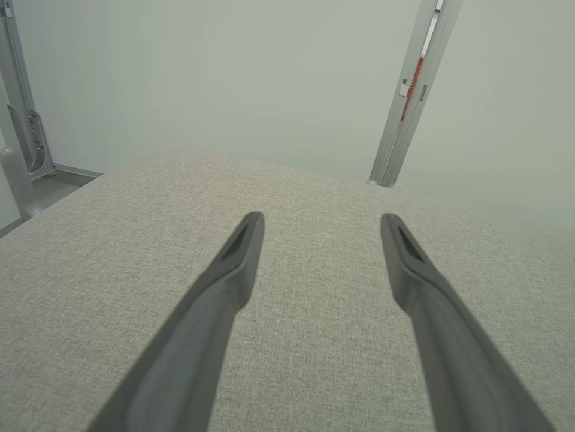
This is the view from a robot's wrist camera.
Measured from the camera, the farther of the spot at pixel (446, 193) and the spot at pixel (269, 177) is the spot at pixel (446, 193).
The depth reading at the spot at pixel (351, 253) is thirty centimetres.
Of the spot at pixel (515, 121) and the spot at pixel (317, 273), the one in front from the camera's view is the spot at pixel (317, 273).
